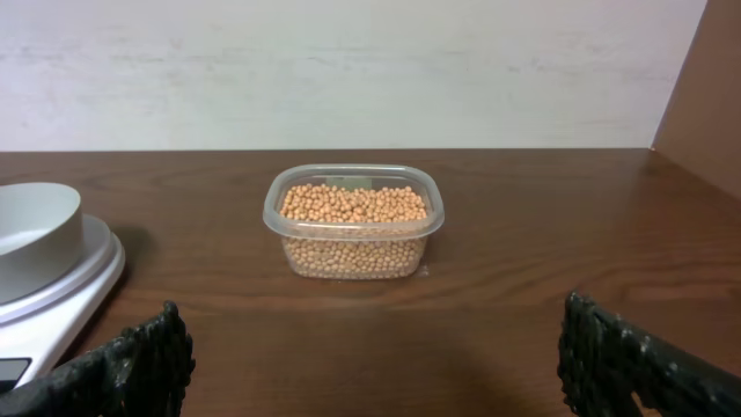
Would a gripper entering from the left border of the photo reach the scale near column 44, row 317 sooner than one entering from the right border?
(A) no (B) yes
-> (B)
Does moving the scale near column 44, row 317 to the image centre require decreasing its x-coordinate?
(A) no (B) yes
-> (A)
